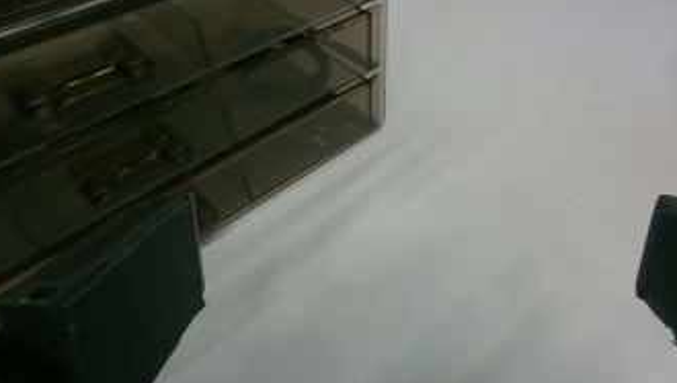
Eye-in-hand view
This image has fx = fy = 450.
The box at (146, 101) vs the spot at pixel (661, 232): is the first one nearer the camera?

No.

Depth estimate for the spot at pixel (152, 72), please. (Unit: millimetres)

131

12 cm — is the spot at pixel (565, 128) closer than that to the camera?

No.

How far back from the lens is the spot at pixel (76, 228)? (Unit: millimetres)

152

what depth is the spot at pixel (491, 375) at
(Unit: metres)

0.15

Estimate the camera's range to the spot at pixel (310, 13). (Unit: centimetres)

17

